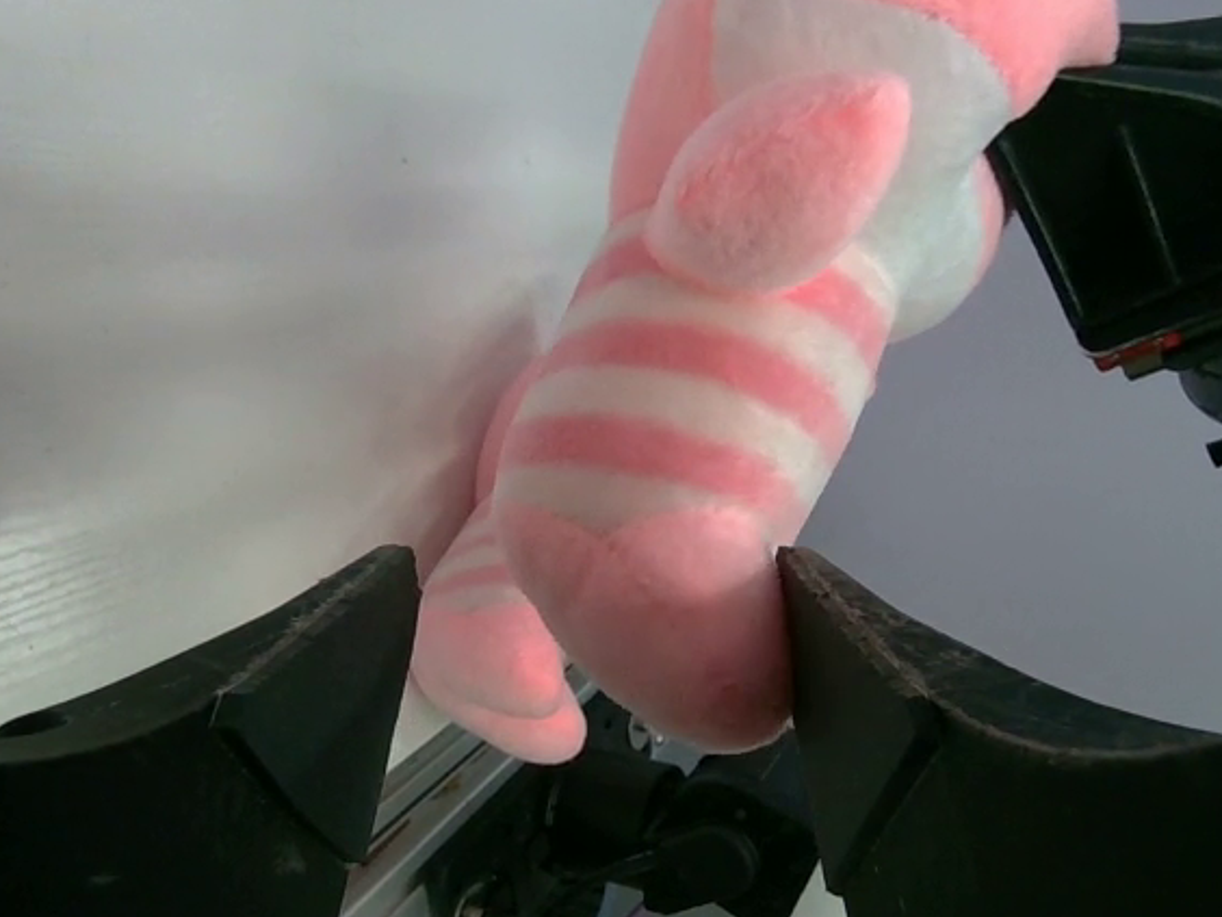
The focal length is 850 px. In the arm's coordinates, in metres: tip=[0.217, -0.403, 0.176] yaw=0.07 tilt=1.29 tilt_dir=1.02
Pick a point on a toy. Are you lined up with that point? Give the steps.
Toy: at (687, 438)
Spot straight below the gripper: (50, 540)
Offset right in the picture ≈ -0.010 m (as if seen from straight overhead; perspective puts the point's pixel right of the landing spot)
Offset up in the picture ≈ 0.022 m
Picture right, in the arm's axes = (cos(yaw), sin(yaw)) = (cos(0.07), sin(0.07)) = (0.998, 0.070)
Picture up, in the arm's axes = (-sin(yaw), cos(yaw)) = (-0.070, 0.998)
Move = offset right × picture right + offset up × picture up = -0.010 × (0.998, 0.070) + 0.022 × (-0.070, 0.998) = (-0.012, 0.021) m
Goal = tip + move = (0.217, -0.403) + (-0.012, 0.021) = (0.205, -0.382) m
Length of the move = √((-0.012)² + 0.021²) = 0.024 m
Lined up (within 0.02 m)? 0.024 ≥ 0.02, so no
